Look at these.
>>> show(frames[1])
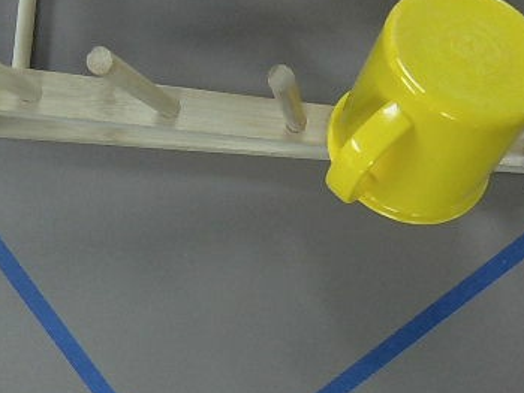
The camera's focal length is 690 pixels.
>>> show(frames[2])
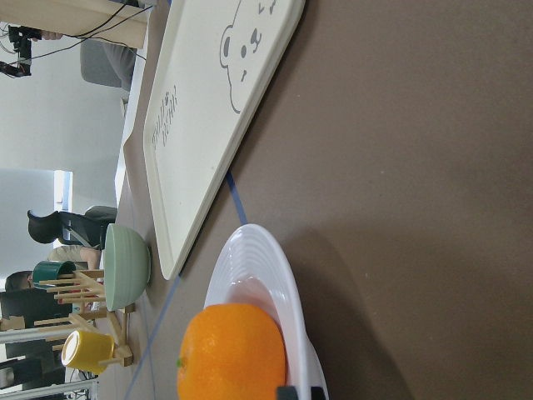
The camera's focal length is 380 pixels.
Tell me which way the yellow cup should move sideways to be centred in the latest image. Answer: Right.
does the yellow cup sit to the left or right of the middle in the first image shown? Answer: Right.
